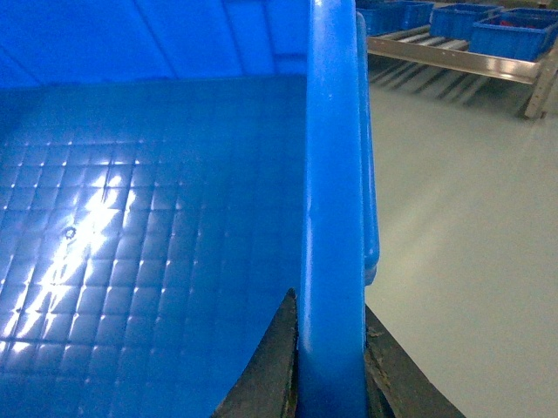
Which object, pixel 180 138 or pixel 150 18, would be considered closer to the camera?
pixel 150 18

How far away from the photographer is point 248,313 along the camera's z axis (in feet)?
0.760

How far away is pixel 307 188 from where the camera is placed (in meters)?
0.093

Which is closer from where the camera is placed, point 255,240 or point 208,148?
point 255,240

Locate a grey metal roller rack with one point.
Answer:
(463, 60)

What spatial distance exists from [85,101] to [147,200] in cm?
13.0

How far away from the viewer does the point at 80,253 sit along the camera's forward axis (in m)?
0.267

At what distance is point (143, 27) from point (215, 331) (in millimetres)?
232

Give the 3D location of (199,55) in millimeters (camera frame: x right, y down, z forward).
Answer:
(-71, -133, 288)

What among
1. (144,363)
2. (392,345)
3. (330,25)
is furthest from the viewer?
(144,363)

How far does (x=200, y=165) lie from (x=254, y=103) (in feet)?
0.229

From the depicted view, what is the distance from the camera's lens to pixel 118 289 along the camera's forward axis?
9.91 inches

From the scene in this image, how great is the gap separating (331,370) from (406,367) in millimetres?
15

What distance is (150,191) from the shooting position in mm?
280

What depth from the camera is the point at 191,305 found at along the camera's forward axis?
0.787 ft

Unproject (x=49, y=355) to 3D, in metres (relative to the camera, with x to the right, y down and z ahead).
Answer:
(-0.163, 0.098, 0.240)

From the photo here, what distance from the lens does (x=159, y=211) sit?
27.2cm

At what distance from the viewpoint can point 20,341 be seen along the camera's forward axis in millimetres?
246
